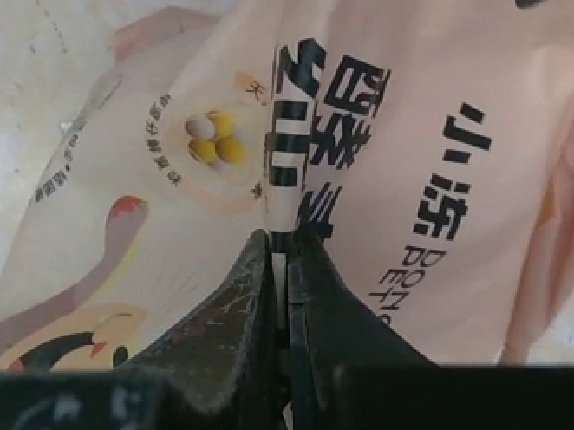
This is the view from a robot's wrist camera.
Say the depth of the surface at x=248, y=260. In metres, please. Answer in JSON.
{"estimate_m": 0.126}
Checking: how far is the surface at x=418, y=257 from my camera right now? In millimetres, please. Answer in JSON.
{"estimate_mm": 168}
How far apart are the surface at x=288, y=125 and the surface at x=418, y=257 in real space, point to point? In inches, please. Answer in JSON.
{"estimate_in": 2.5}
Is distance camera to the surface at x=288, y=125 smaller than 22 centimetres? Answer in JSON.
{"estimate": true}
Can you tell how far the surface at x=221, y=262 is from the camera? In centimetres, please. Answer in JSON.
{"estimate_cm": 16.8}
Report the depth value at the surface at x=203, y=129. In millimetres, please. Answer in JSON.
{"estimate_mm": 166}
